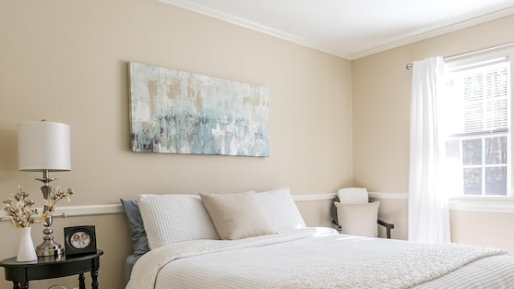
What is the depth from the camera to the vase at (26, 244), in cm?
227.0
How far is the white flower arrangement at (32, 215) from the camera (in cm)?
229.7
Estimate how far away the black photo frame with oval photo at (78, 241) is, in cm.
245.7
